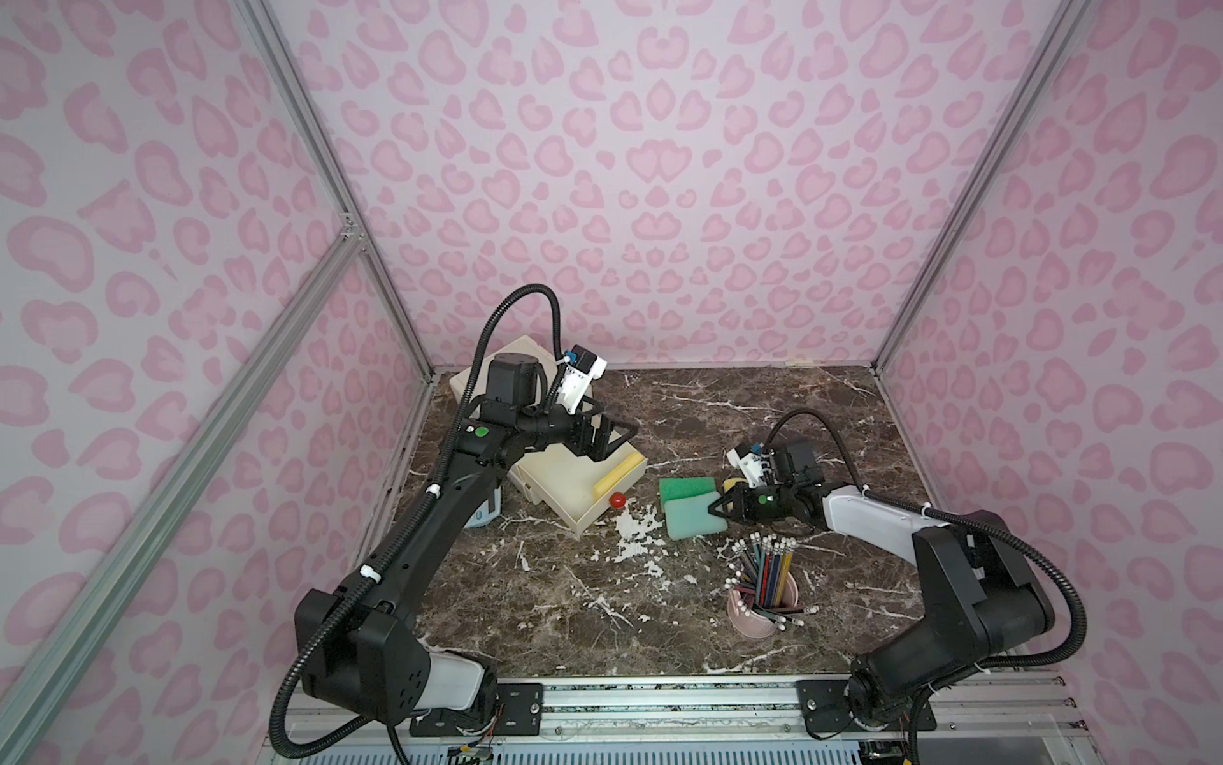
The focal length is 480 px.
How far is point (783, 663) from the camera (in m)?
0.80
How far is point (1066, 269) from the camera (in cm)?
75.2
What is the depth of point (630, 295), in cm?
111.7
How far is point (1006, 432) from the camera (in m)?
0.89
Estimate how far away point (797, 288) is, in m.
1.10
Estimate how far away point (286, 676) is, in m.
0.37
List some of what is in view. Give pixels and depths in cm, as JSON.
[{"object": "pink pencil cup", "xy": [747, 625], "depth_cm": 82.5}, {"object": "bundle of coloured pencils", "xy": [759, 567], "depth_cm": 77.7}]
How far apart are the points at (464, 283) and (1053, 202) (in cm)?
110.3
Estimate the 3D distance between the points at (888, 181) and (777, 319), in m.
0.36
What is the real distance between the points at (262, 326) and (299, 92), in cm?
38.3
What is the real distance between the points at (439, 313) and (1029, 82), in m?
1.20
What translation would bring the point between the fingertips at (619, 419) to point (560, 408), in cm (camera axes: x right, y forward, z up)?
-8.2, -7.5, 1.8
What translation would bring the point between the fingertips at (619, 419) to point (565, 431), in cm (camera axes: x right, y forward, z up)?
-7.4, -8.6, -1.5
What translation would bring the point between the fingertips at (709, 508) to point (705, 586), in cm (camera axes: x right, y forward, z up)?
-1.1, -2.6, -13.7
